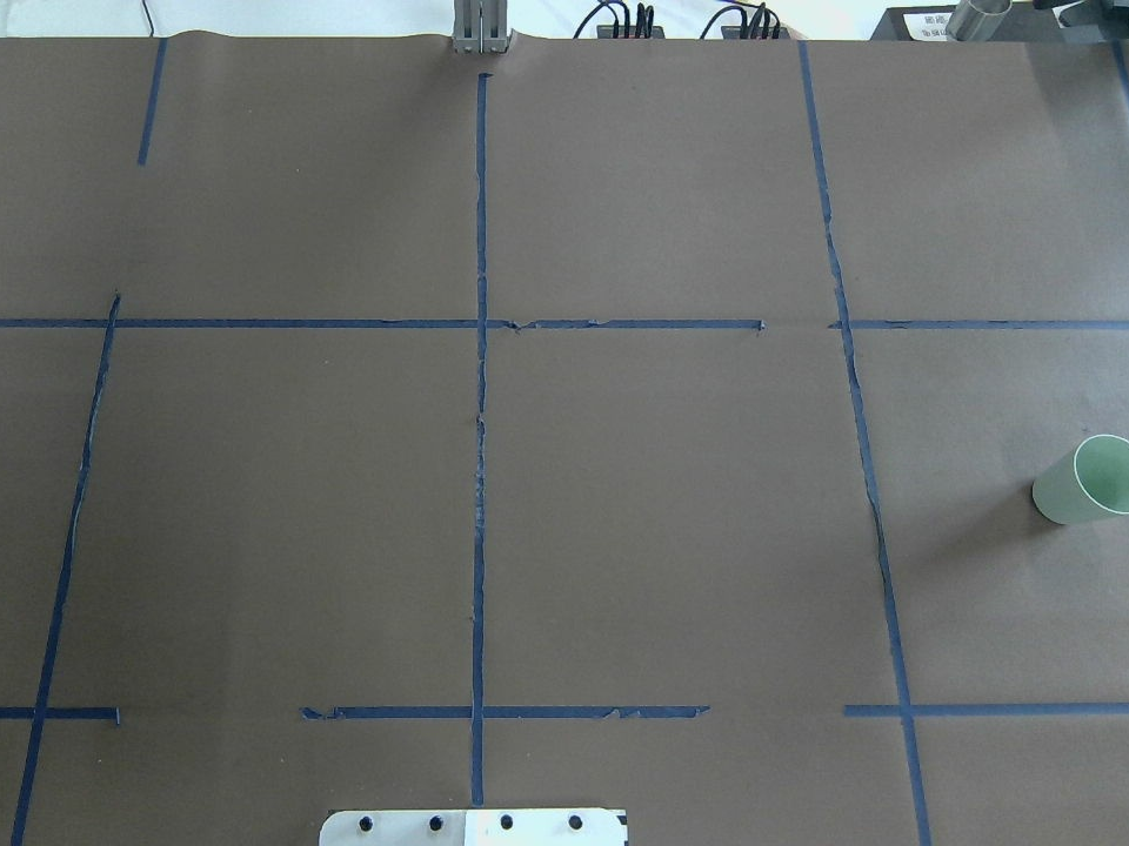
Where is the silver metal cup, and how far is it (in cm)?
(971, 20), 107.7 cm
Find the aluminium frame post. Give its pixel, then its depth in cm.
(479, 26), 99.1 cm
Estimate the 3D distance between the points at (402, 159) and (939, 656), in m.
0.778
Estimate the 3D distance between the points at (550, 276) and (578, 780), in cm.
51.9
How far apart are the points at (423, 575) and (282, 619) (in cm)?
14.1
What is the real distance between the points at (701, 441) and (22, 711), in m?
0.698
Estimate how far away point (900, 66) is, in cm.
102.6
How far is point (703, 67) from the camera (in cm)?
102.7
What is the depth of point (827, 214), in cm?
94.6
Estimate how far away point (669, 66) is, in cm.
102.8
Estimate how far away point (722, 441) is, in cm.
85.4
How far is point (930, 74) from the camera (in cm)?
102.4
